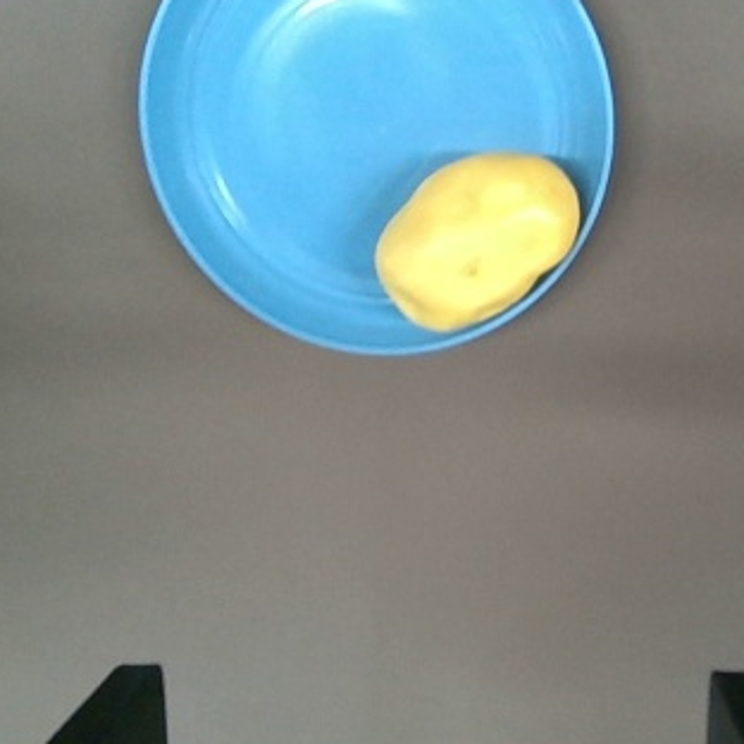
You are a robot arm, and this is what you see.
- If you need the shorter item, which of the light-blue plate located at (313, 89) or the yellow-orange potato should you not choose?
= the light-blue plate
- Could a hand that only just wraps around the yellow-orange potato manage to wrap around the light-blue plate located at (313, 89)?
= no
